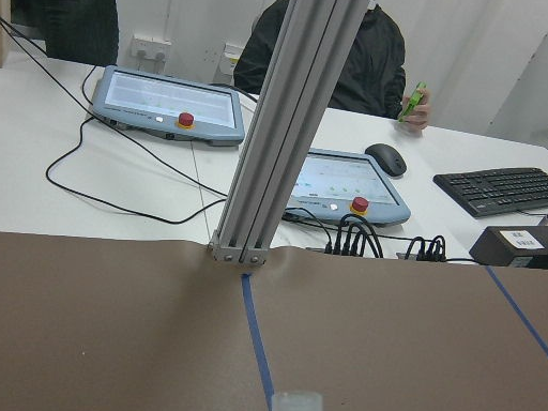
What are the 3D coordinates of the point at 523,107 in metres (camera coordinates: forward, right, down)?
(2.234, 1.111, -0.436)

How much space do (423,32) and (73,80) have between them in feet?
6.41

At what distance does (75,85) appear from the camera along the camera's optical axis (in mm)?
1030

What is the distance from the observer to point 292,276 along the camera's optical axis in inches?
24.02

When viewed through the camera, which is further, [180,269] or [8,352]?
[180,269]

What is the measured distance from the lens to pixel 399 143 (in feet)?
4.23

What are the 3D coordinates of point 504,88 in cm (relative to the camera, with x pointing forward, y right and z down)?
(218.2, 100.2, -50.9)

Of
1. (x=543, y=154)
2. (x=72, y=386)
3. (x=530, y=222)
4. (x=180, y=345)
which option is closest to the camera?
(x=72, y=386)

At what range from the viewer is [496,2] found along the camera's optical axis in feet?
7.24

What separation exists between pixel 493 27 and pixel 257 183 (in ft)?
6.91

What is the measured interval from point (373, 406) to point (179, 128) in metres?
0.64

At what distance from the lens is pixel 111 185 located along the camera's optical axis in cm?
81.4

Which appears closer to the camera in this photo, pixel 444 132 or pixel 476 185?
pixel 476 185

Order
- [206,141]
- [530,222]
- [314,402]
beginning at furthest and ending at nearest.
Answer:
[530,222]
[206,141]
[314,402]

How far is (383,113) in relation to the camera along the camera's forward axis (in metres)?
1.57

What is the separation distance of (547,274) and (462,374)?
0.32 m

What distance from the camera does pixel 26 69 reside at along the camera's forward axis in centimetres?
102.0

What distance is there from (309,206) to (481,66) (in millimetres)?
1771

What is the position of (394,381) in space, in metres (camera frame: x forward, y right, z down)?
(0.530, 0.128, 0.188)

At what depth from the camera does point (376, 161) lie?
3.762ft

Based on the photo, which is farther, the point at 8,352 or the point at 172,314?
the point at 172,314

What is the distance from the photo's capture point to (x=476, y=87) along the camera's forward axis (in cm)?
229.9

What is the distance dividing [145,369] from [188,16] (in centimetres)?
213.2
